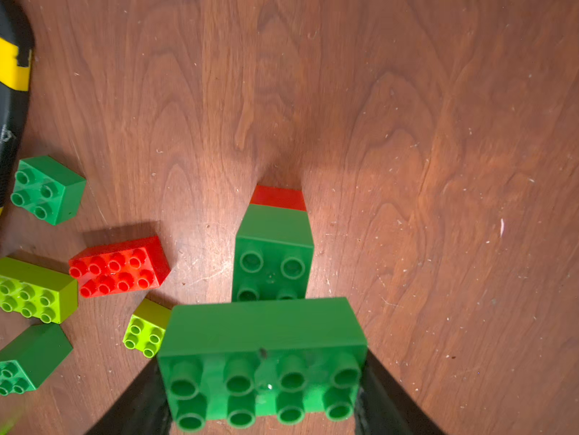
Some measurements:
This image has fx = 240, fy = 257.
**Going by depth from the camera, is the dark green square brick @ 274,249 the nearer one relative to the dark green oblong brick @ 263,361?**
no

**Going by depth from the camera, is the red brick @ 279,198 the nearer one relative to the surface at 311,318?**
no

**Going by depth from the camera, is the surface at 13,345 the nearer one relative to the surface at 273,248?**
no

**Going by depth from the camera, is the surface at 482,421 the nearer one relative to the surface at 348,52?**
no

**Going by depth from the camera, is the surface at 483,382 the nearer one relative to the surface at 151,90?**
no

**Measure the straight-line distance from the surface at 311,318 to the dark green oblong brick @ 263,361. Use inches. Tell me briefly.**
Somewhere around 0.8 inches.

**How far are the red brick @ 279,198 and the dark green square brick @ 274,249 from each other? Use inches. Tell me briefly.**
Just about 2.2 inches.

